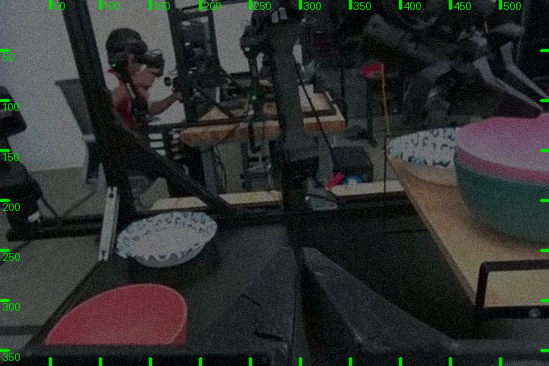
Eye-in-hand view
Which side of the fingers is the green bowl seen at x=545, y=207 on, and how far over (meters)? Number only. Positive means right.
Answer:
0.201
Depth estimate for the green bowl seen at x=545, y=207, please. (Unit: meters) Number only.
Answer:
0.280
